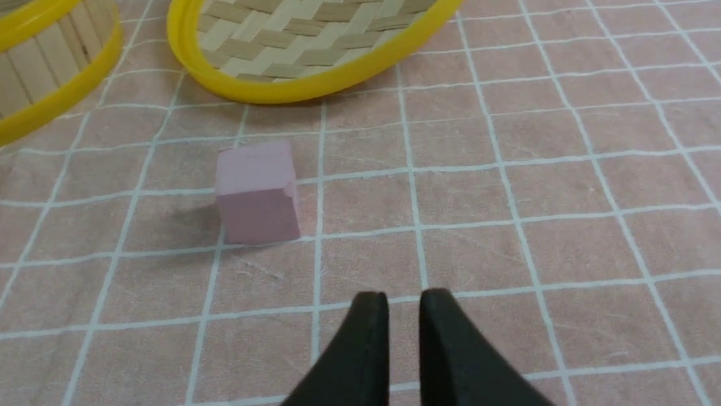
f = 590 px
For my lab report, what is the width of the pink cube near x=255, y=166 in inches? Answer in JSON.
=> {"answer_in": 1.4}
How far off is the pink cube near x=255, y=166 from whoever took this picture in inches? Answer in JSON.
=> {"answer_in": 10.7}
